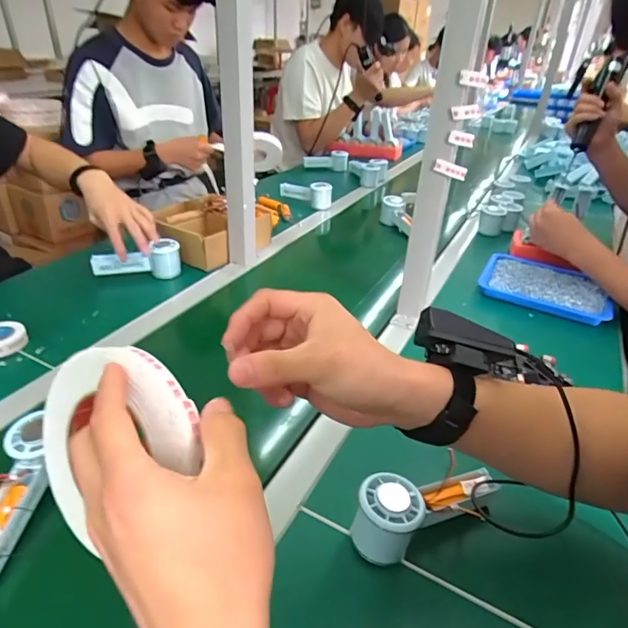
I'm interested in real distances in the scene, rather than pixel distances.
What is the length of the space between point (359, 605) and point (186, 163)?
107.8 centimetres

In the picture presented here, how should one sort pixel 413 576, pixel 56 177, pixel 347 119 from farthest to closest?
pixel 347 119, pixel 56 177, pixel 413 576

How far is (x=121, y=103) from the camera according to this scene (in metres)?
1.09

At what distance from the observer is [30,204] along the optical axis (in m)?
1.36

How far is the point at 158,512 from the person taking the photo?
7.58 inches

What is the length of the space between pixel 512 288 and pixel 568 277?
0.12 m

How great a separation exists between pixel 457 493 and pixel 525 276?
57.2 cm

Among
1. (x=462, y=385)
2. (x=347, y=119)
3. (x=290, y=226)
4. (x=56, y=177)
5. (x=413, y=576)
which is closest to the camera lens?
(x=462, y=385)

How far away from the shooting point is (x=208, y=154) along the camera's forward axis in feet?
3.75

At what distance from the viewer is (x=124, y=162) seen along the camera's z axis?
1.13m

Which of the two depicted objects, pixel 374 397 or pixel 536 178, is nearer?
pixel 374 397

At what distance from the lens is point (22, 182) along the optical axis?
4.316ft

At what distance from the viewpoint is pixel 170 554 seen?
0.618 ft

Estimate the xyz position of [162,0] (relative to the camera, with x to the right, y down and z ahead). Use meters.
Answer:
(-0.334, -0.691, 0.982)

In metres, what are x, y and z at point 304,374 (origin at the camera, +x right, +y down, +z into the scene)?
(-0.006, 0.038, 0.278)

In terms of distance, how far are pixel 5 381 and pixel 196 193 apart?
2.899 feet

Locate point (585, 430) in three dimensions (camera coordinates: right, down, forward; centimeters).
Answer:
(21.3, 9.1, 35.0)

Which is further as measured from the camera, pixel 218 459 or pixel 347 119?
pixel 347 119

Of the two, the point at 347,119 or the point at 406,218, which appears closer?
the point at 406,218

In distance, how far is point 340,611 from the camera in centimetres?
37.5

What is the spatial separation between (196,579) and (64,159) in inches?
34.67

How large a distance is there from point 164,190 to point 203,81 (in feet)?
1.08

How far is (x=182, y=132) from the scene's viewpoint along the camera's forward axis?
1.31m
